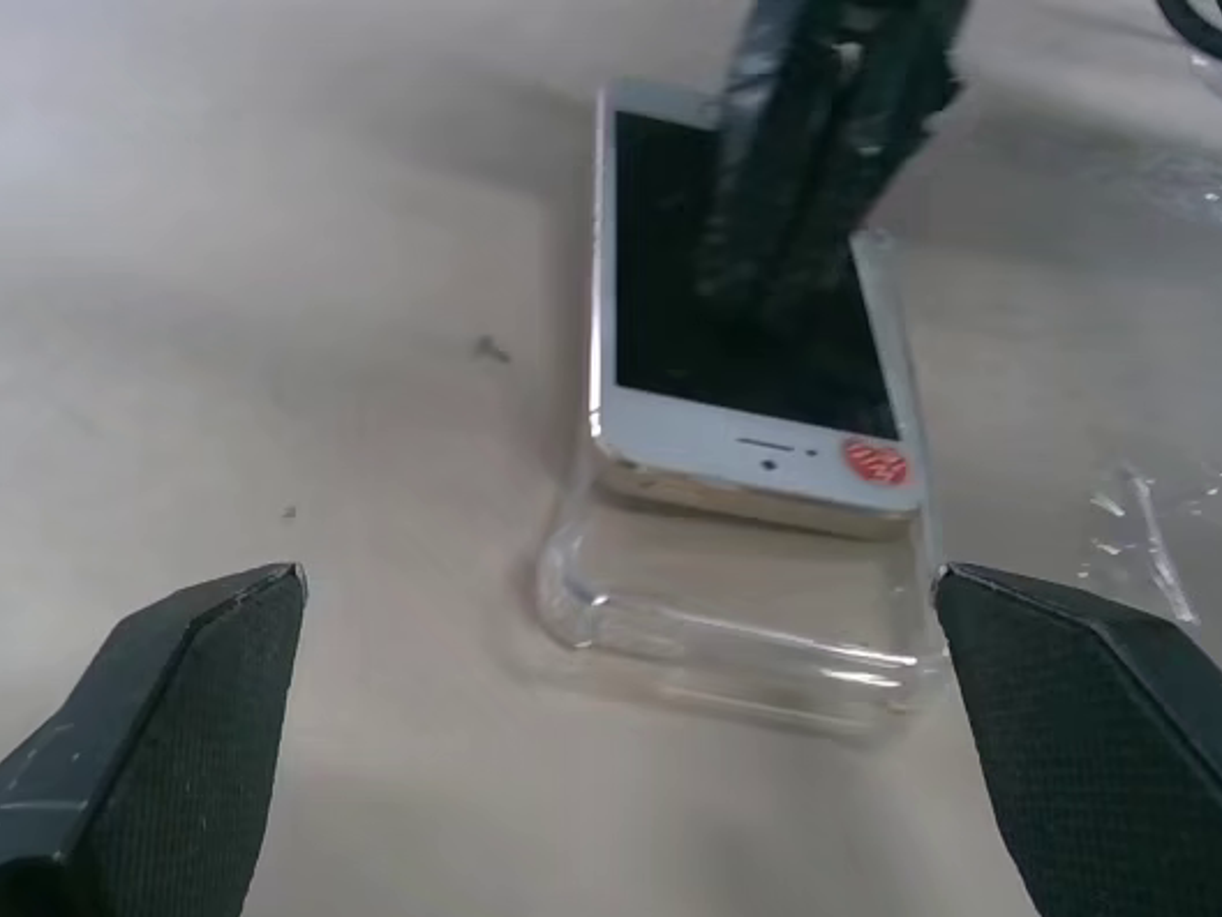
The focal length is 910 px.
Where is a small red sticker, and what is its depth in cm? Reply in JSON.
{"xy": [876, 463], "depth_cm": 14.7}
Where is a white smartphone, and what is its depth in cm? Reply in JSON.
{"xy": [703, 421], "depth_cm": 14.6}
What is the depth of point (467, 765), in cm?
11.6
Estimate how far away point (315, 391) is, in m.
0.149
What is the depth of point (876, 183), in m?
0.145
